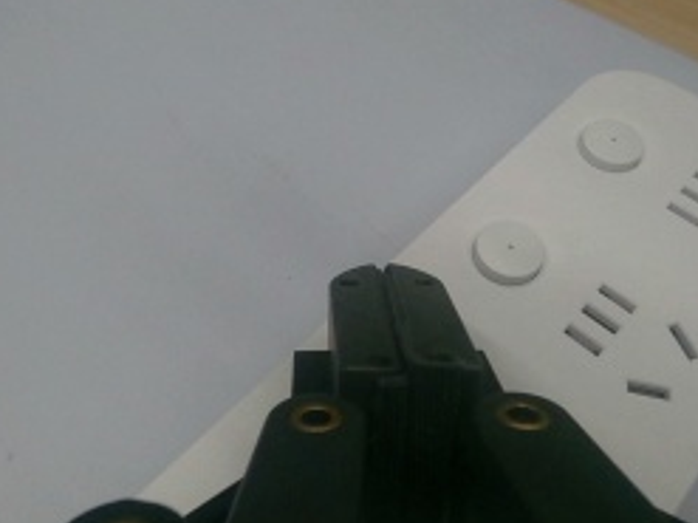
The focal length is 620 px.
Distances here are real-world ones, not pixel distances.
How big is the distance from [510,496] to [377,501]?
0.070 ft

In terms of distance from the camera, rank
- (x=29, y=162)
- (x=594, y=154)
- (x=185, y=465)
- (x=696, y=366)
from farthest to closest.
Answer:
(x=29, y=162) > (x=594, y=154) > (x=696, y=366) > (x=185, y=465)

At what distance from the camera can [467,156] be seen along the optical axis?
18.9cm

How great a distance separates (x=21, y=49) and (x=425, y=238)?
16.3 centimetres

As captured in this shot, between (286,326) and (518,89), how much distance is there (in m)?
0.114

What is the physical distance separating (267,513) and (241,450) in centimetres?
3.2

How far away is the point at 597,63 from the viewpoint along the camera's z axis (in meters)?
0.214

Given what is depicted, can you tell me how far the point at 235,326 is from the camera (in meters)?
0.154

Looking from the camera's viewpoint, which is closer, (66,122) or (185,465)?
(185,465)

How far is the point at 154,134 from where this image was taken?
188mm

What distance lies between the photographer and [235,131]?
190 mm

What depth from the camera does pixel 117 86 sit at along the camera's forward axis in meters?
0.198

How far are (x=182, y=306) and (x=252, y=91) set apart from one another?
3.18 inches

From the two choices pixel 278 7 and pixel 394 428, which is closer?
pixel 394 428

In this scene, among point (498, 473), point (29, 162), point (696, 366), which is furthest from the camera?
point (29, 162)

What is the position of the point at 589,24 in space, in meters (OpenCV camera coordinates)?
(0.085, -0.084, 0.226)

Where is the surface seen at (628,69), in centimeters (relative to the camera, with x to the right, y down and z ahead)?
(9.4, -6.5, 21.4)

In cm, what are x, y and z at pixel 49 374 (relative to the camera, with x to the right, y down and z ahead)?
(-7.3, 2.7, 14.4)

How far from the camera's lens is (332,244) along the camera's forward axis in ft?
0.555

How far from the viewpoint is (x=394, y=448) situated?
0.249 ft

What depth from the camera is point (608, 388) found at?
0.117 meters

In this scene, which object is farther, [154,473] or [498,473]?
[154,473]
